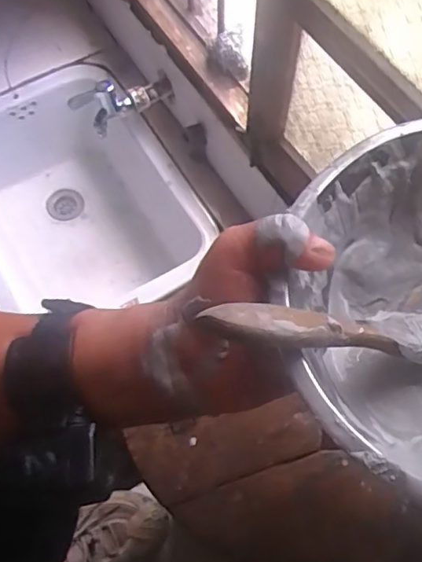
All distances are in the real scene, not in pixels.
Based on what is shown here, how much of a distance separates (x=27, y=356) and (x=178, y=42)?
71.2 cm

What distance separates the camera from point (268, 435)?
0.375 m

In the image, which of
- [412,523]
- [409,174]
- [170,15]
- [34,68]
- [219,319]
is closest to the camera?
[219,319]

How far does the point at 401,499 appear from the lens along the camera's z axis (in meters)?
0.357

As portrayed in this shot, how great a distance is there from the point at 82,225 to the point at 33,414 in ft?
2.729

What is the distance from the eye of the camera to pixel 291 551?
36.4cm

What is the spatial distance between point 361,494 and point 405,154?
0.219m

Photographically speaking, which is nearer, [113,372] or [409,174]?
[113,372]

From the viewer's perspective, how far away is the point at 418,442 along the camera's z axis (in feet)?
0.844

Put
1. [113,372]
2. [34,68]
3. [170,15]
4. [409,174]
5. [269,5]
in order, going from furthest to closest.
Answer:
[34,68] → [170,15] → [269,5] → [409,174] → [113,372]

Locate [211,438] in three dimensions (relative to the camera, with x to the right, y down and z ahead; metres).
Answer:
(0.000, 0.109, 0.381)

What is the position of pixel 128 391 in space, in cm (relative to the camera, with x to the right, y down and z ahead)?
(-4.2, 5.6, 28.0)

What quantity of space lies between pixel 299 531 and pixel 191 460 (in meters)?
0.086

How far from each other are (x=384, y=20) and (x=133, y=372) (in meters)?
0.382

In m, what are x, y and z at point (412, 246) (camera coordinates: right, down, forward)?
(0.117, -0.020, 0.321)

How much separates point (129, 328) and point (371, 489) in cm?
20.1

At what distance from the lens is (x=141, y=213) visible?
3.532 feet

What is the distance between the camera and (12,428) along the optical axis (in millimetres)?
289

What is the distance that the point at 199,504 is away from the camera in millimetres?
362

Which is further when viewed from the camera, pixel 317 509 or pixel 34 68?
pixel 34 68

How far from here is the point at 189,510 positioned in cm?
36.1

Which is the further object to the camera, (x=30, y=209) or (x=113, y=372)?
(x=30, y=209)

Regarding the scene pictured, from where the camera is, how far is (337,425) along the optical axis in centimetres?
22.6
